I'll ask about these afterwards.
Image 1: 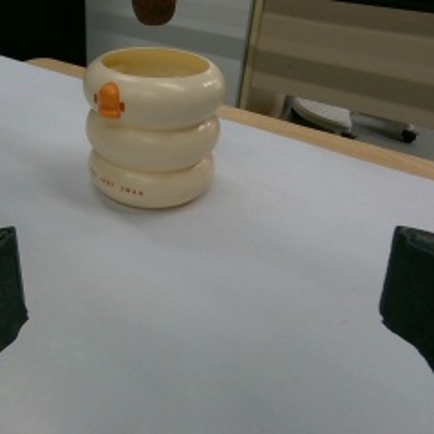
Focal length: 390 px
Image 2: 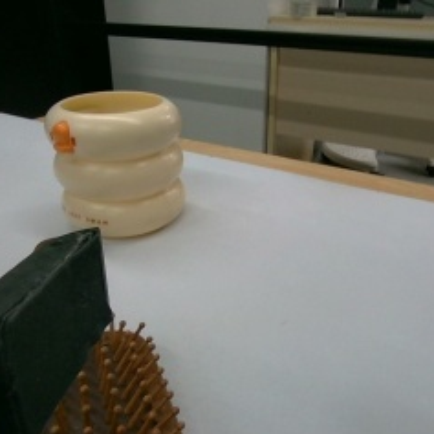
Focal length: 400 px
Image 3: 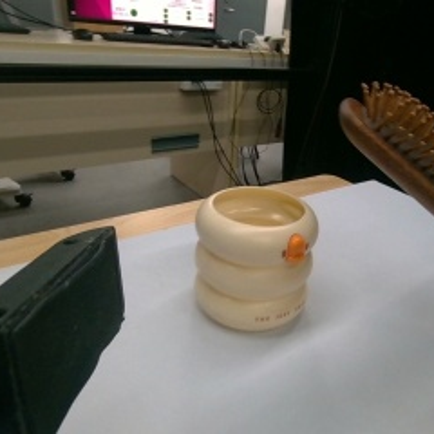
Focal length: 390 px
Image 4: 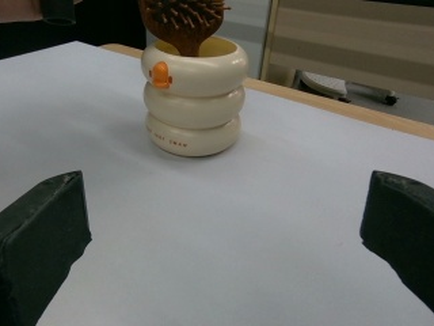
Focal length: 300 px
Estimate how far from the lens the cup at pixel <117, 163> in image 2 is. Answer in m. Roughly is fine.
Approximately 0.29 meters.

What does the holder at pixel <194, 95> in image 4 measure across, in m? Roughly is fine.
Approximately 0.10 meters.

